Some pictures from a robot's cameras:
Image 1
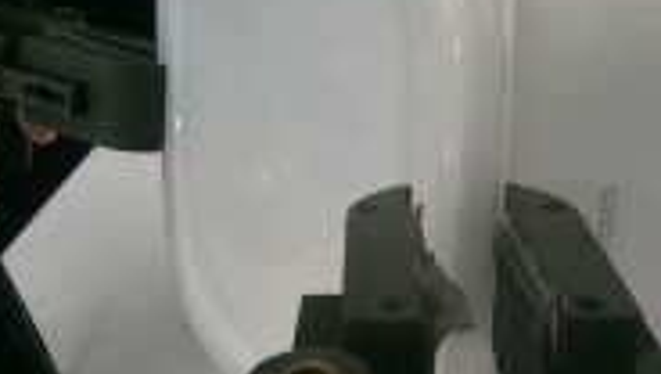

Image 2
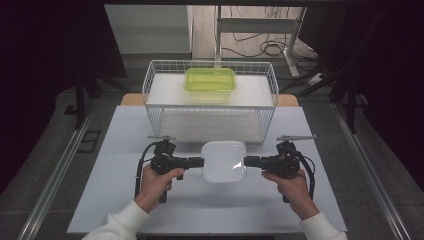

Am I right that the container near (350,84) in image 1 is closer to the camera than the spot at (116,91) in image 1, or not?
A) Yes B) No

A) Yes

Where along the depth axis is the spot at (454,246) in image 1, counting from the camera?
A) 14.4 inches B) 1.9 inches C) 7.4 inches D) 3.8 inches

D) 3.8 inches

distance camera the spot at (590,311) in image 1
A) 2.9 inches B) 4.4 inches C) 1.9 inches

A) 2.9 inches

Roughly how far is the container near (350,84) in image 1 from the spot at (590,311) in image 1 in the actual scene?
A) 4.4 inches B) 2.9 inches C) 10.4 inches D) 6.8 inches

B) 2.9 inches

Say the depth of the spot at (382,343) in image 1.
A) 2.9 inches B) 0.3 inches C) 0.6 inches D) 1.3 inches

A) 2.9 inches

